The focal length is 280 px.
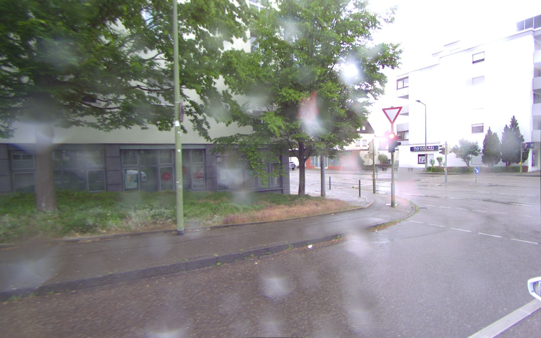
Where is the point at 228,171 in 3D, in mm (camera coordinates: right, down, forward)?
(-2097, 2, 13233)

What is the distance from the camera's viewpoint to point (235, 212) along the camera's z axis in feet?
23.4

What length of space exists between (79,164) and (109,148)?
44.1 inches

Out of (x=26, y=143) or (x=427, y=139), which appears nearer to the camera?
(x=26, y=143)

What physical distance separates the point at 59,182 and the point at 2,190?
1474mm

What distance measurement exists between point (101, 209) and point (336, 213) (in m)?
6.51

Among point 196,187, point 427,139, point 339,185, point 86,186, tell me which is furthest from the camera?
point 427,139

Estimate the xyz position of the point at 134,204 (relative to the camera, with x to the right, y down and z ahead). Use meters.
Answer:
(-3.71, 0.85, 7.43)

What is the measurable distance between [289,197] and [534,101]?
34530 millimetres

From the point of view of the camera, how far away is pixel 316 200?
9970mm

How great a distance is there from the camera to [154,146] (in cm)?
1134

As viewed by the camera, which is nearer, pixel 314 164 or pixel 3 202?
pixel 3 202

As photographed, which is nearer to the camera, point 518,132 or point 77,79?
point 77,79

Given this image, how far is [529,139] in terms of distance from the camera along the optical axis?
101 ft

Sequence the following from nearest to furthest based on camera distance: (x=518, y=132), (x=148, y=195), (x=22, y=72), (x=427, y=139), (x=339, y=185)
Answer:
(x=22, y=72) → (x=148, y=195) → (x=339, y=185) → (x=518, y=132) → (x=427, y=139)

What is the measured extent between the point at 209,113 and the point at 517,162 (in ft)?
121

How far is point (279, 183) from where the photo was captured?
48.6ft

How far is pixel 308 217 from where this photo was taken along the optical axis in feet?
27.3

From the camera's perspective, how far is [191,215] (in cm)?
690

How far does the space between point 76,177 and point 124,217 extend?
18.9 ft

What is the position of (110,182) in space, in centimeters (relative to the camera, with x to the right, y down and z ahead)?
(-614, 43, 1048)

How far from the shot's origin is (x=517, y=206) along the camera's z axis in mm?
11695

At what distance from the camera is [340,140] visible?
1082 centimetres
